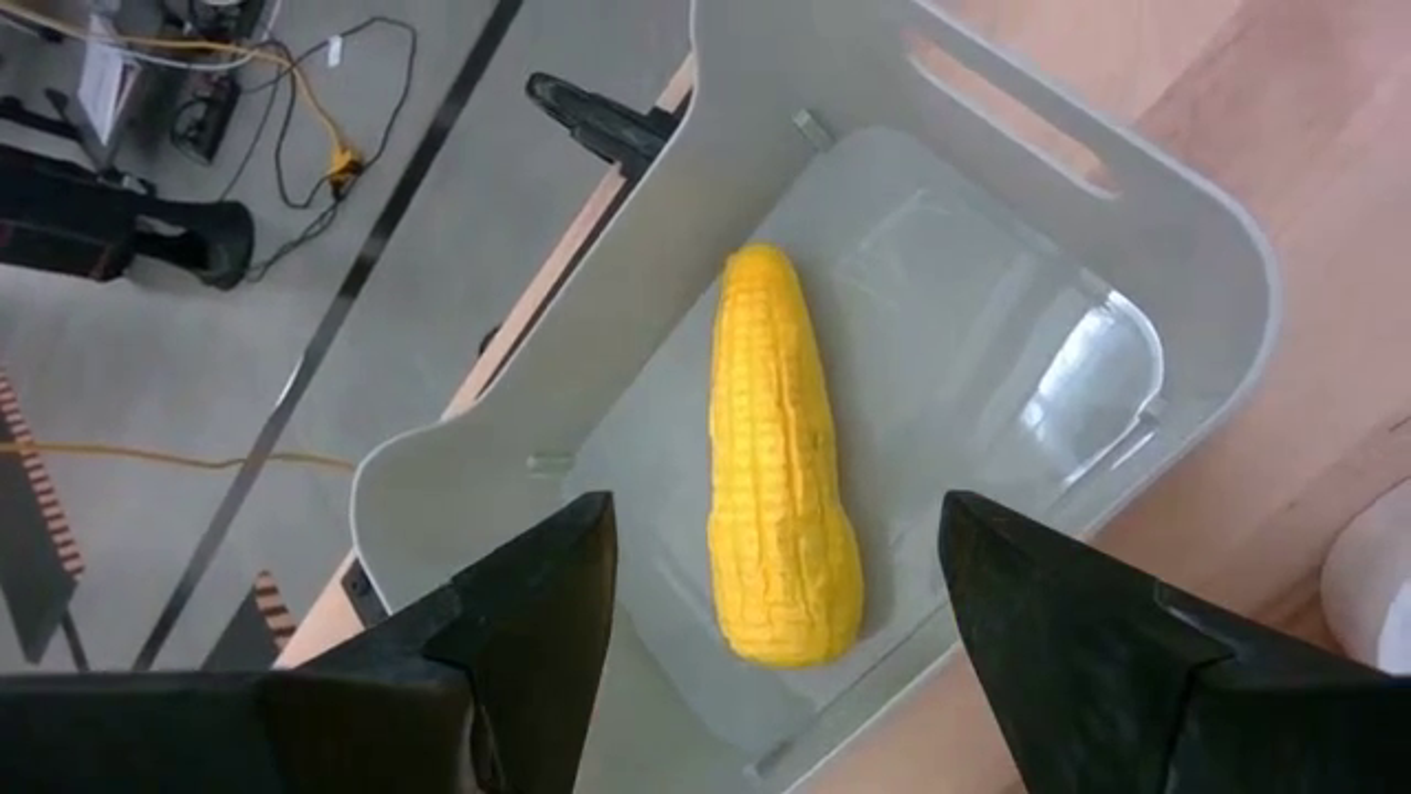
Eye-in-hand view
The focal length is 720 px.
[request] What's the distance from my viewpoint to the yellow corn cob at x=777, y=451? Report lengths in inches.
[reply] 7.7
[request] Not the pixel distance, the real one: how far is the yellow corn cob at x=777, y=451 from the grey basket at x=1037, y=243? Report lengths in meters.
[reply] 0.093
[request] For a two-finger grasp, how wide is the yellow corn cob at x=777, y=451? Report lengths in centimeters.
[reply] 3.6
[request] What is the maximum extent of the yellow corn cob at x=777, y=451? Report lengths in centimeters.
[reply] 12.3
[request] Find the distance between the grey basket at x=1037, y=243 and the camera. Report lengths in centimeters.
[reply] 19.8
